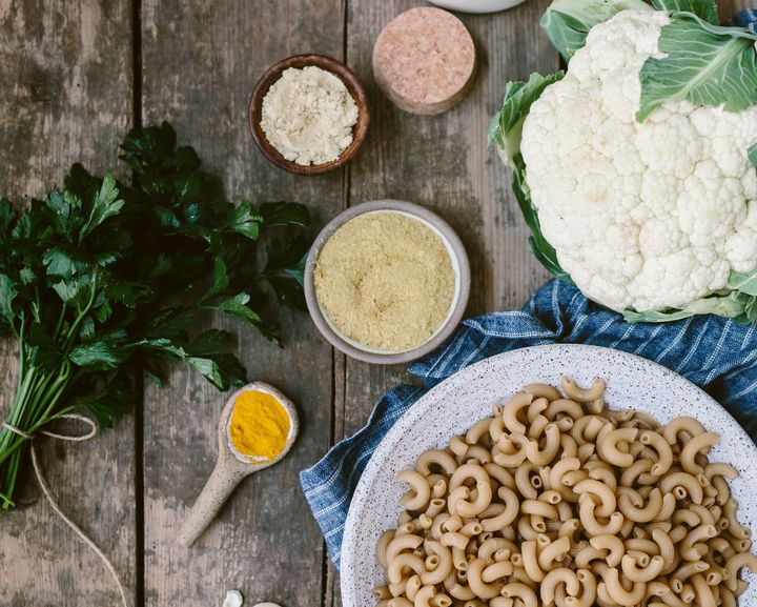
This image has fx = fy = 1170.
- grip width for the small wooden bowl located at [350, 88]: 7.3 cm.
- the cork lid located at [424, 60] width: 6.2 cm.
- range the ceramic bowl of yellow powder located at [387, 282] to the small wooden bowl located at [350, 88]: 12.0 cm.
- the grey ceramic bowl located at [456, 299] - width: 10.0 cm.
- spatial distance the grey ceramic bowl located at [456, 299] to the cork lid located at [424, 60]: 14.7 cm.
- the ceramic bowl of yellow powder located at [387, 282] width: 10.0 cm.
